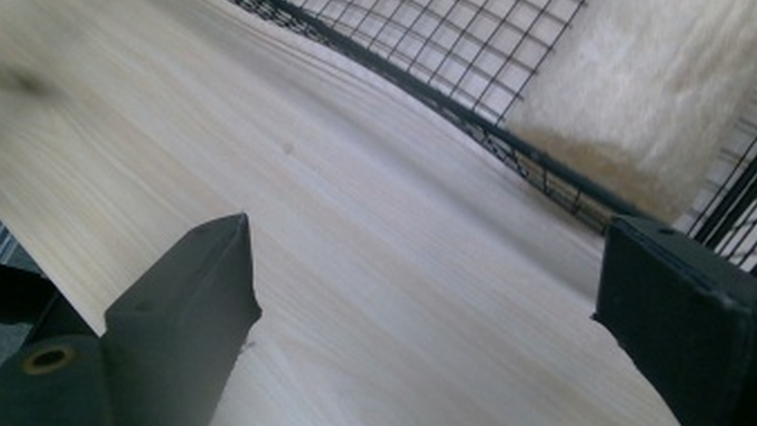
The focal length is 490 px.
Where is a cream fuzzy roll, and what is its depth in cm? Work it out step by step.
Position in the image: (639, 90)
Edges: (578, 20), (736, 114)
Apparent size = sqrt((736 - 578)^2 + (114 - 20)^2) = 184 px
Physical size ≈ 5.8 cm
Depth = focal length * physical size / apparent size = 490 * 5.8 / 184 = 15.4 cm
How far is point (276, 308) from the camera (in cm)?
24.3
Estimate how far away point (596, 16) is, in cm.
16.1
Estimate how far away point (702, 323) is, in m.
0.070
